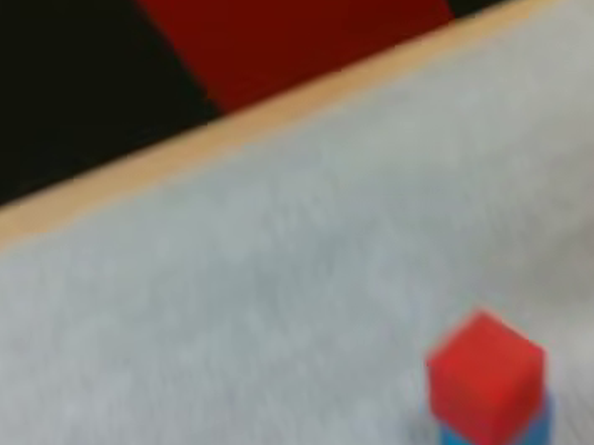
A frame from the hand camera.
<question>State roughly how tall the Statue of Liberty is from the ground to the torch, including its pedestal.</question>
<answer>It is about 93 metres tall from the ground to the torch.</answer>
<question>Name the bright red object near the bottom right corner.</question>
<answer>A cube</answer>
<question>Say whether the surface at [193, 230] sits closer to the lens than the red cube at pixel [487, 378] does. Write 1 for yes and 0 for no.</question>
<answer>0</answer>
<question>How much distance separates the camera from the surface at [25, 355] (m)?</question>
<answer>about 0.587 meters</answer>
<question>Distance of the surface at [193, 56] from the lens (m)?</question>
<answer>about 1.064 meters</answer>
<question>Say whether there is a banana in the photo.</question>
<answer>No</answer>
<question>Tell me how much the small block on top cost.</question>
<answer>The photo can't show that.</answer>
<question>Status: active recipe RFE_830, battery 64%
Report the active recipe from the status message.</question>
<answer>RFE_830</answer>
